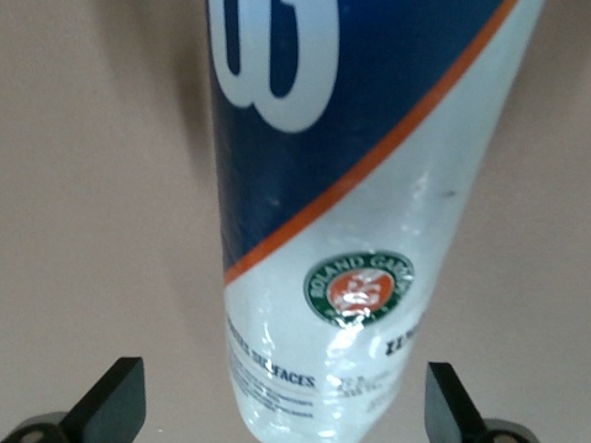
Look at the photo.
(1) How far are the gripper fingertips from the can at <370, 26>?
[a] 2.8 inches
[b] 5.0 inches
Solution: [b]
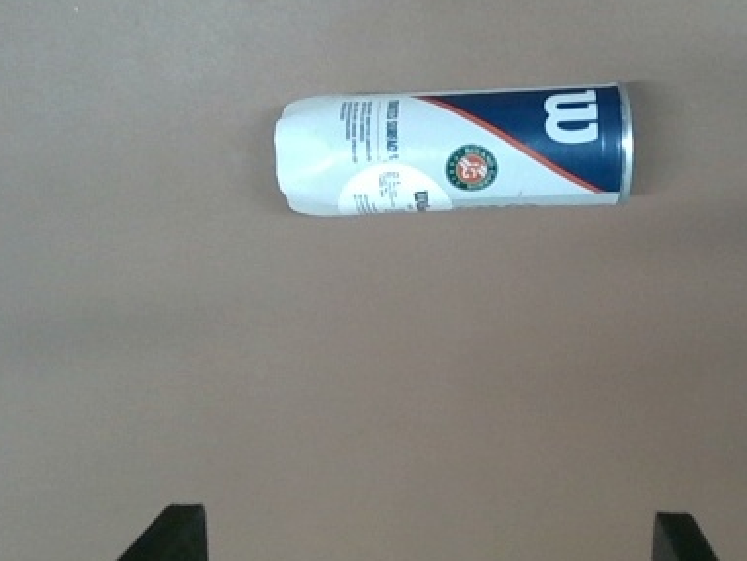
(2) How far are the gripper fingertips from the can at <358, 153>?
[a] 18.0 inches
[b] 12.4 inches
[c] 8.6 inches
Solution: [b]
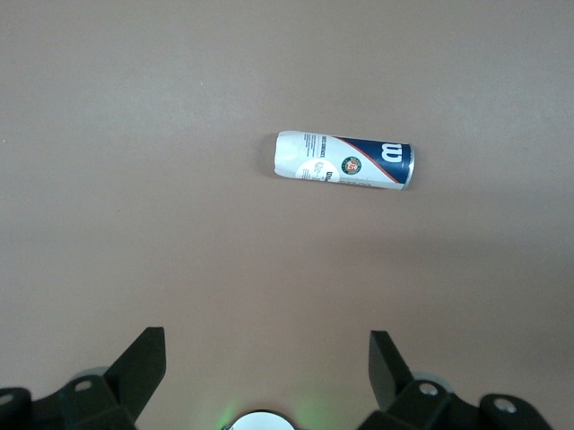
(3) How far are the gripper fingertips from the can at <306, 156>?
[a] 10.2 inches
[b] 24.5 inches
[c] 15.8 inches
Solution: [c]
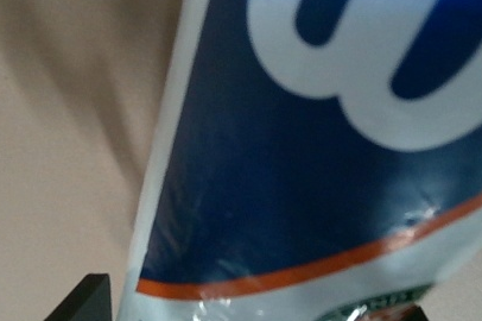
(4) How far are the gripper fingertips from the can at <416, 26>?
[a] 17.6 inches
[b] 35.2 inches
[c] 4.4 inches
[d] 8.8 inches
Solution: [c]
